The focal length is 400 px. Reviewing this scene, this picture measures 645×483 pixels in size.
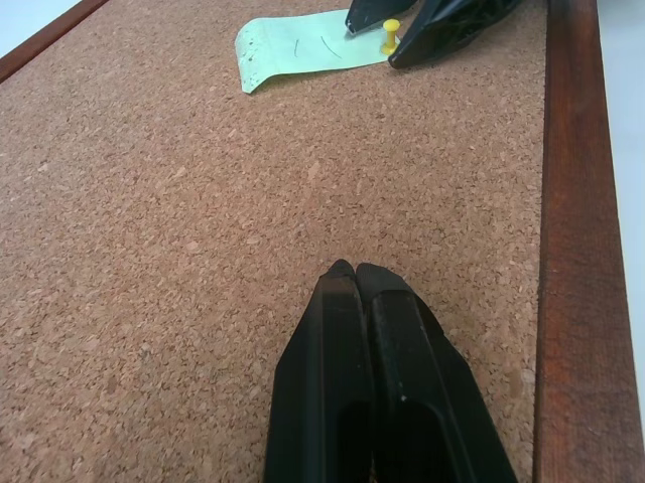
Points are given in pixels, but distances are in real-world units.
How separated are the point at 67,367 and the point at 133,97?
0.125 m

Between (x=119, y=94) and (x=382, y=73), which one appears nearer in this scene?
(x=382, y=73)

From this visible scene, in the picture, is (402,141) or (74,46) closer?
(402,141)

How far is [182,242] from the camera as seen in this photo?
4.76 inches

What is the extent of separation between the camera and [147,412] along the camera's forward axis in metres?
0.092

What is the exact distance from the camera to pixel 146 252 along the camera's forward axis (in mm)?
121

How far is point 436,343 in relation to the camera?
7.2cm

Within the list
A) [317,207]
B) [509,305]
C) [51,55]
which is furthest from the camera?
[51,55]

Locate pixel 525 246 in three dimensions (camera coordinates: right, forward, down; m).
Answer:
(0.053, 0.104, 0.001)

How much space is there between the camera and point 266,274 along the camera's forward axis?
4.33 inches

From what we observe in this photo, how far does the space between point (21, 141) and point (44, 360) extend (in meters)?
0.114

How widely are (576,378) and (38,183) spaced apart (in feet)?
0.599

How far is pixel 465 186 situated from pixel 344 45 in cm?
9.7

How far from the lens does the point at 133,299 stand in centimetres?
11.1

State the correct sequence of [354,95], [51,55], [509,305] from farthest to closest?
[51,55] → [354,95] → [509,305]

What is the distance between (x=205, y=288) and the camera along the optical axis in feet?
0.360

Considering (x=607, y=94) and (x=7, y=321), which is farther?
(x=607, y=94)

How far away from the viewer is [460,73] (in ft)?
0.501

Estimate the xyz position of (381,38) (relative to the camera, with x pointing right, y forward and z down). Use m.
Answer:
(0.026, 0.174, -0.091)

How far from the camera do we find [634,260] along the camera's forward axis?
0.103 metres

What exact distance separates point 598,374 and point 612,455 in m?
0.015

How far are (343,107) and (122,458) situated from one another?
12.9 cm

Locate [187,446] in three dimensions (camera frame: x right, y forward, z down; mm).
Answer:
(-30, 86, 45)
